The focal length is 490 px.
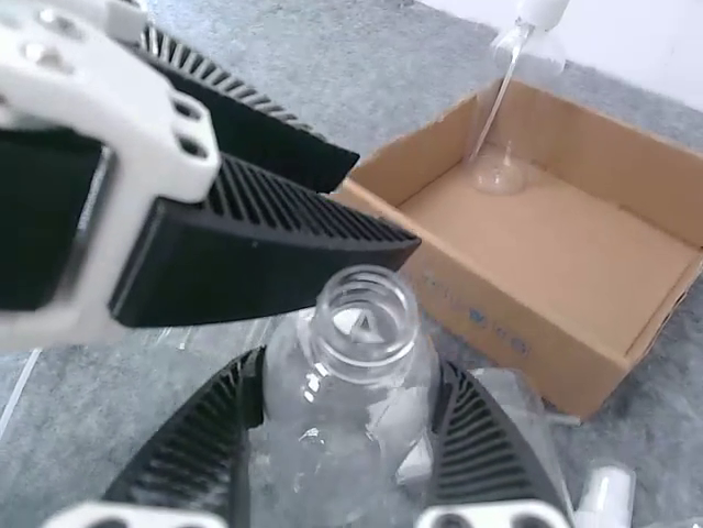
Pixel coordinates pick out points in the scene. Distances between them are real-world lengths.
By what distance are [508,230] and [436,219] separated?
0.147ft

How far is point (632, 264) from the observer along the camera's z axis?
0.957 feet

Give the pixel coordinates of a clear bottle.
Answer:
(357,319)

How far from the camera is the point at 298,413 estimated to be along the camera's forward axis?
115 millimetres

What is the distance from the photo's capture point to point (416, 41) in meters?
0.478

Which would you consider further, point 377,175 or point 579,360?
point 377,175

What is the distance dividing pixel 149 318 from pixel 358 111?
0.341 metres

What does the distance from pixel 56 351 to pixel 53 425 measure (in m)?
0.041

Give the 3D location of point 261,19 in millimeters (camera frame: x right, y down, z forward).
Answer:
(-102, -249, 504)

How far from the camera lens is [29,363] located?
24.6 centimetres

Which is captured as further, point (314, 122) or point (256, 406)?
point (314, 122)

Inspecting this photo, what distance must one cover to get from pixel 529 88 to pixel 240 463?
0.901 ft

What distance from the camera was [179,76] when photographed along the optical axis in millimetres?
124

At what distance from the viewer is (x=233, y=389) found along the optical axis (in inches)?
4.21

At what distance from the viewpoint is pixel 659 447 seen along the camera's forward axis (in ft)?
0.736

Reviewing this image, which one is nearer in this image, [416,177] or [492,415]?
[492,415]

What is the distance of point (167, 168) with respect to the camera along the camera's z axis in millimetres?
71

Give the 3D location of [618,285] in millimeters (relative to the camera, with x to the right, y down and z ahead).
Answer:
(145, 12, 282)
